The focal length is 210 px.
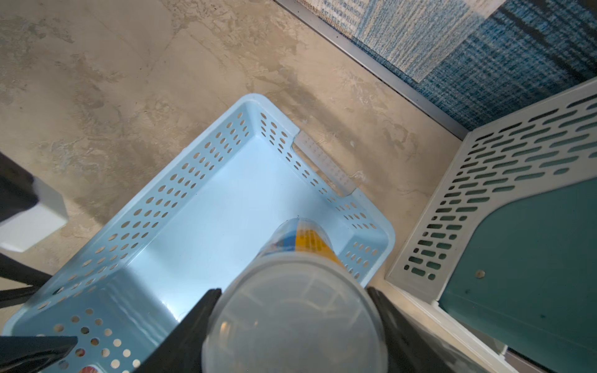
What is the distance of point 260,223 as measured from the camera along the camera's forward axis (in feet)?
0.933

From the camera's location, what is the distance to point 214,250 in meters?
0.274

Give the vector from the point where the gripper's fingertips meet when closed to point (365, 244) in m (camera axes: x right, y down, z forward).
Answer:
(0.084, 0.016, 0.156)

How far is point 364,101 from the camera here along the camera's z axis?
0.328 meters

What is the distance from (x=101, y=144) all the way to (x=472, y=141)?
1.734 ft

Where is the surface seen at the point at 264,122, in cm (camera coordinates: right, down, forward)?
(-3.5, -6.8, 24.4)

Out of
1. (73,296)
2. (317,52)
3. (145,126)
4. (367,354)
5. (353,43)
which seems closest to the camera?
(367,354)

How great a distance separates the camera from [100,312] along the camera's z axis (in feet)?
0.771

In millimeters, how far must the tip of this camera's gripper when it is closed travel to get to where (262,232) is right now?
194

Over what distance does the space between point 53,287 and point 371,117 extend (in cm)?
40.3

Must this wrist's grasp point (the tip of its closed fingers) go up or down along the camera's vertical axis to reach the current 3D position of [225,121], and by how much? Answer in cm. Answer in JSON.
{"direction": "up", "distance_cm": 11.2}

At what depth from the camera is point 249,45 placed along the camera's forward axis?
0.320 meters

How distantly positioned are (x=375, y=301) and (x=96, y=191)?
0.346m

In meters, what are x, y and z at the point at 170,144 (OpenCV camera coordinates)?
(-0.171, -0.053, 0.289)

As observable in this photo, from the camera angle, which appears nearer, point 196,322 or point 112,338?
point 196,322

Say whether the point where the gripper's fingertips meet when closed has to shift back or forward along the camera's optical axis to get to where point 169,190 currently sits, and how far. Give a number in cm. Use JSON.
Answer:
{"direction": "forward", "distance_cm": 12.8}

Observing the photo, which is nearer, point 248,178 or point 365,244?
point 365,244

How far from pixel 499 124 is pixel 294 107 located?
0.285m

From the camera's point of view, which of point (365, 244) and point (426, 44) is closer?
point (365, 244)

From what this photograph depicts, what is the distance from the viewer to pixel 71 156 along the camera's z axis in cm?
27.3

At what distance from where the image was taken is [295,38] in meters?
0.330

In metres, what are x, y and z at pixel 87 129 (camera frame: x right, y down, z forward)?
(-0.277, -0.069, 0.279)

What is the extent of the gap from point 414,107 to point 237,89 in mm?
279

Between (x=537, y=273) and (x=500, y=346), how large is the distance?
0.110 m

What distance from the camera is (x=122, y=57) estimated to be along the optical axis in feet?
0.975

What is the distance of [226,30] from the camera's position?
0.320 meters

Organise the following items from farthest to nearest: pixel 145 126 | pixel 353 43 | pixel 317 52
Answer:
pixel 353 43, pixel 317 52, pixel 145 126
